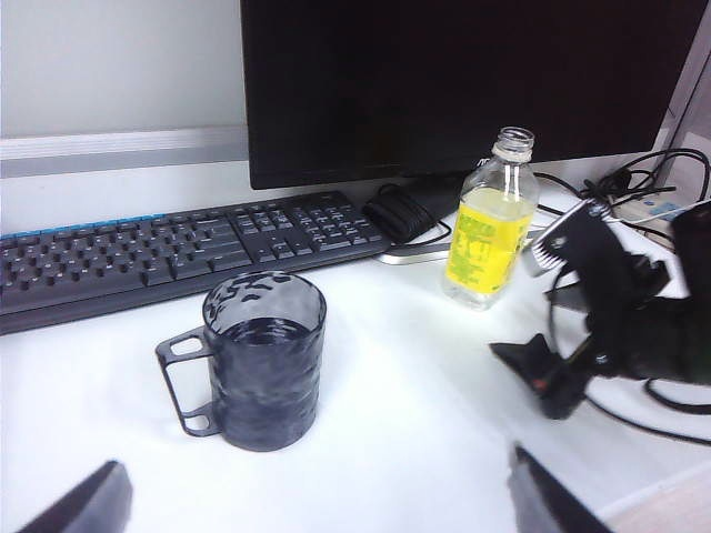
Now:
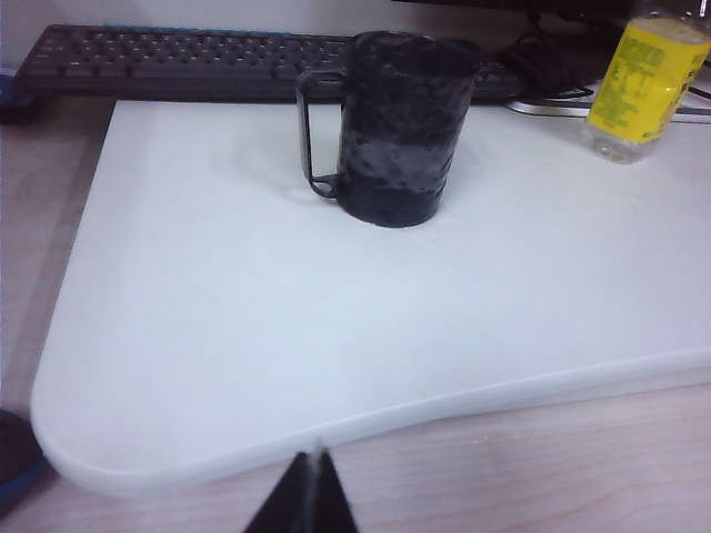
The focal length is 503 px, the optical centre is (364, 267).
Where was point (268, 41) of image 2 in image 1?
[139, 233]
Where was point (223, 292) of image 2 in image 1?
out of view
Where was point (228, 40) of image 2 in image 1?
[96, 240]
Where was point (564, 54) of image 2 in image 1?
[421, 199]
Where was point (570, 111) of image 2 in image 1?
[431, 256]
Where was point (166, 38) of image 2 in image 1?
[30, 250]
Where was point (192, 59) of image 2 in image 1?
[59, 277]
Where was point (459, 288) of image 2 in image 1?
[340, 517]
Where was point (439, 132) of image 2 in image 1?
[299, 375]
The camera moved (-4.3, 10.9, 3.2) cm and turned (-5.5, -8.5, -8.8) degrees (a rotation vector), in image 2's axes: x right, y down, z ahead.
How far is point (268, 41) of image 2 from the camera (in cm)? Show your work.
Match in image 1: (139, 233)
Lens distortion: small
Without the rotation = (139, 233) rotated by (5.5, 8.5, 8.8) degrees = (232, 160)
Parallax in y = 160 − 41 = 119 px
Pixels from centre = 160 − 267 = -107 px
Depth = (focal length × move down − pixels from centre × move ahead) ÷ parallax = (503 × 10.9 − (-107) × 3.2) ÷ 119 = (5482.7 − (-342.4)) ÷ 119 = 5825.1 ÷ 119 = 49.0 cm
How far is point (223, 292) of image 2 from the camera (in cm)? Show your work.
Match in image 1: out of view, so can't triangulate
Depth ≈ 26.1 cm
